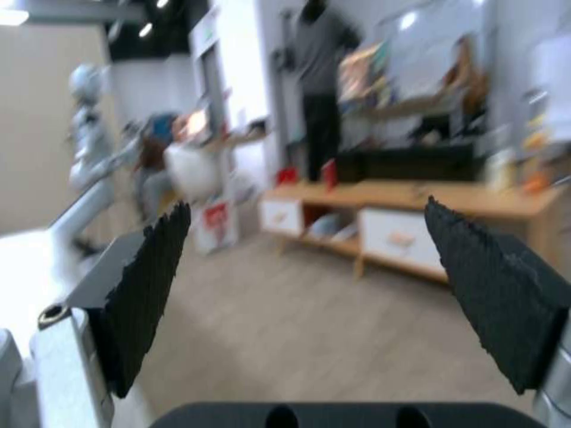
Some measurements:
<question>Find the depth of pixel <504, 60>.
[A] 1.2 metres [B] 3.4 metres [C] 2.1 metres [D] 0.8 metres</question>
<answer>[B]</answer>
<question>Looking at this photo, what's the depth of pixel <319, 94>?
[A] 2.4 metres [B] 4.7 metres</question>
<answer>[A]</answer>
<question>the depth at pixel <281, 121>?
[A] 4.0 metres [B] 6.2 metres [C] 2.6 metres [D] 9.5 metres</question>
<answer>[A]</answer>
